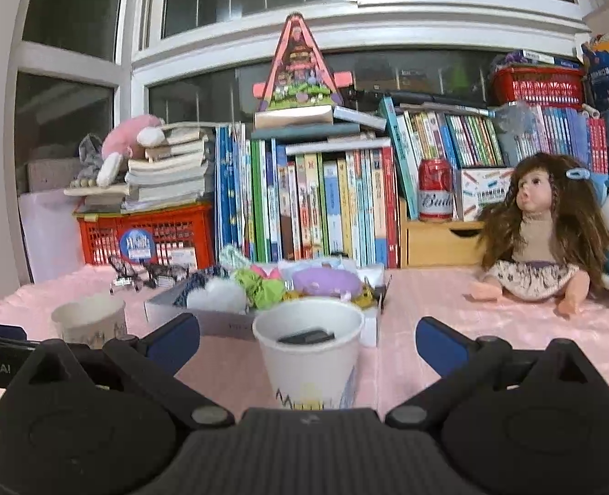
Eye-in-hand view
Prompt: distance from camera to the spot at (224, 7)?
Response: Somewhere near 85.4 cm.

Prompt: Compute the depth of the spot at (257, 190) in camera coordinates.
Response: The camera is 66.4 cm from the spot at (257, 190).

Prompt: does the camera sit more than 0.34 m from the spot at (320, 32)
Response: Yes.

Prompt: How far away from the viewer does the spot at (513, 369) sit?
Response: I'd estimate 7.7 cm.

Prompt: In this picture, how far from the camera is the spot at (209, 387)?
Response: Maybe 29.1 cm.

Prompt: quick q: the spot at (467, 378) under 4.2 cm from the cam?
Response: No.

